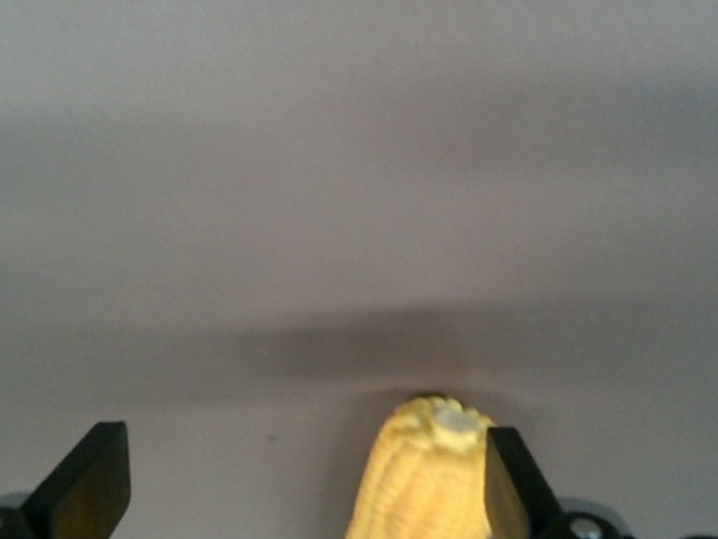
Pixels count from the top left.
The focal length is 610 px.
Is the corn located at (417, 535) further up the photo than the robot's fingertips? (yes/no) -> no
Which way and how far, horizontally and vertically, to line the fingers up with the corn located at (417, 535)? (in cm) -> right 3.3 cm / down 5.4 cm
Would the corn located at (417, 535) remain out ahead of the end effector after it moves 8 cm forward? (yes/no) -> no
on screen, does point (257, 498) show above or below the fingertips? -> below
